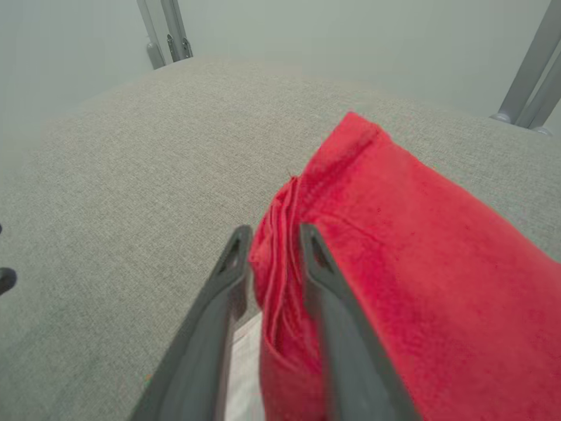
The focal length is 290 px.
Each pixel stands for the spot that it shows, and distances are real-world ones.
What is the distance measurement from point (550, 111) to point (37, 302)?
76.0 centimetres

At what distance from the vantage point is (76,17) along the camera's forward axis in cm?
75.2

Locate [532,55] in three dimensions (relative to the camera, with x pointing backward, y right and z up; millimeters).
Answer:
(-482, 421, 258)

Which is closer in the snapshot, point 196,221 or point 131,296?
point 131,296

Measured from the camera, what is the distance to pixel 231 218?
224 mm

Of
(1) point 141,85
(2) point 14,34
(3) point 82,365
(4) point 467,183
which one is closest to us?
(3) point 82,365

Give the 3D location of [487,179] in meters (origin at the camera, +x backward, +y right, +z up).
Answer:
(-0.240, 0.168, 0.025)

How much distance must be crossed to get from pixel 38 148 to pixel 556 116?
2.627 feet

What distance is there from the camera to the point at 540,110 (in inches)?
20.37

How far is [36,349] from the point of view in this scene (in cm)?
17.8

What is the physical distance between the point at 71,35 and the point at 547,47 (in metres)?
1.094

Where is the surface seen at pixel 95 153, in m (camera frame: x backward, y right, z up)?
(-0.304, -0.204, 0.063)

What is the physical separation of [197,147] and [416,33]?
532 mm

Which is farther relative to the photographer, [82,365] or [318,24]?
[318,24]

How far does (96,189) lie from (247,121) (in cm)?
16.8

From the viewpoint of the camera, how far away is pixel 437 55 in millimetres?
571

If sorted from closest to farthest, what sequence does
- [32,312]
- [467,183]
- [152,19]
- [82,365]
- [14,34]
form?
[82,365] → [32,312] → [467,183] → [14,34] → [152,19]

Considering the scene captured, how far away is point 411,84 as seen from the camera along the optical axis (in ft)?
2.085

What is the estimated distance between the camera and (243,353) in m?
0.154

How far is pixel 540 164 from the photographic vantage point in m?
0.257

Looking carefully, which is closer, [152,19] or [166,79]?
[166,79]

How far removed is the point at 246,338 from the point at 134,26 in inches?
42.94

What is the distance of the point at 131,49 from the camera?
0.919m
